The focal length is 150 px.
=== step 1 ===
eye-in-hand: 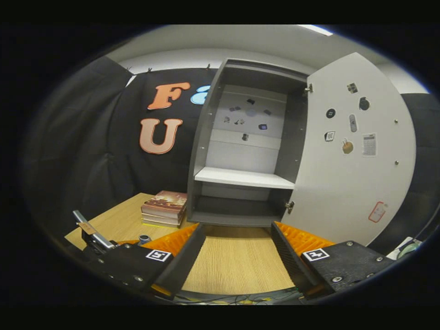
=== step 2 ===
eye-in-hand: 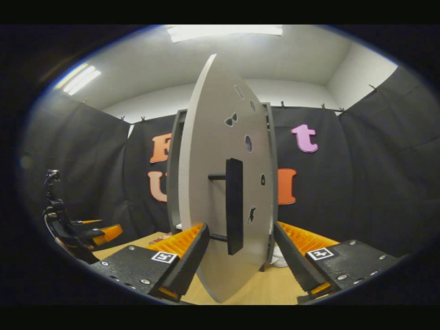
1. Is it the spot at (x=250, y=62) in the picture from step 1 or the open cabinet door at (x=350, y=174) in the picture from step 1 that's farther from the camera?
I'd go with the spot at (x=250, y=62) in the picture from step 1.
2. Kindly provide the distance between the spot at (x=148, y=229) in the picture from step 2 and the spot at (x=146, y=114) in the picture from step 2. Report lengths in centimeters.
Straight line: 163.4 cm.
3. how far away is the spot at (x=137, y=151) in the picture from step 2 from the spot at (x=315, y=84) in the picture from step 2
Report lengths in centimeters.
267.0 cm
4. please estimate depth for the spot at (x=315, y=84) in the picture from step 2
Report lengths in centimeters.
163.4 cm from the camera.
